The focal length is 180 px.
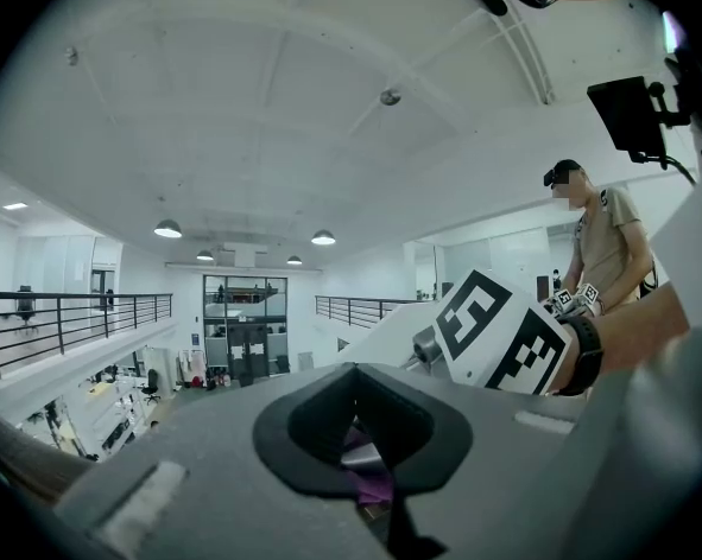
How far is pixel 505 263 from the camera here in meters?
3.219

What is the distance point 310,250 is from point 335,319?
2.932m

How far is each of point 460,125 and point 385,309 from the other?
12.328ft

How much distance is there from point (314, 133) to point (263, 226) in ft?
11.824

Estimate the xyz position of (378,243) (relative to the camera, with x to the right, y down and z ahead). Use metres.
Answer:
(0.610, -0.811, 3.928)

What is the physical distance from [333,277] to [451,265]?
4026mm

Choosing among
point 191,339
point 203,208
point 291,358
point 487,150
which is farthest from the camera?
point 291,358

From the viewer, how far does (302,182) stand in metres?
3.484

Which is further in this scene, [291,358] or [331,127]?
[291,358]

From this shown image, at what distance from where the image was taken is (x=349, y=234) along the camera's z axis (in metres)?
4.979

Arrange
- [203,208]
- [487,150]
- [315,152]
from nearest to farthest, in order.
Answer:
[487,150], [315,152], [203,208]

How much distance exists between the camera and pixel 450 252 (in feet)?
14.357

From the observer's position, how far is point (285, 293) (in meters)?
7.487

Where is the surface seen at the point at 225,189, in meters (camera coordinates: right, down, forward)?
(-2.857, -2.048, 3.303)

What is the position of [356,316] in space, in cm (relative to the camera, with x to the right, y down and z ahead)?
(16.9, 103.4, 505.1)

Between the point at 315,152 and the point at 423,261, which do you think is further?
the point at 423,261

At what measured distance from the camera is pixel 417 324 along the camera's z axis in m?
2.346

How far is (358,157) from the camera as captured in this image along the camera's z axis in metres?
2.888

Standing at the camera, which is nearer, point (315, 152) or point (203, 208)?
point (315, 152)

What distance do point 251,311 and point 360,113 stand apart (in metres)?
7.305

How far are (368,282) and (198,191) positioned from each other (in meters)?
4.786

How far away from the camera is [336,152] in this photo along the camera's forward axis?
9.070 ft

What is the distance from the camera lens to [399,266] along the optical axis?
3810 mm
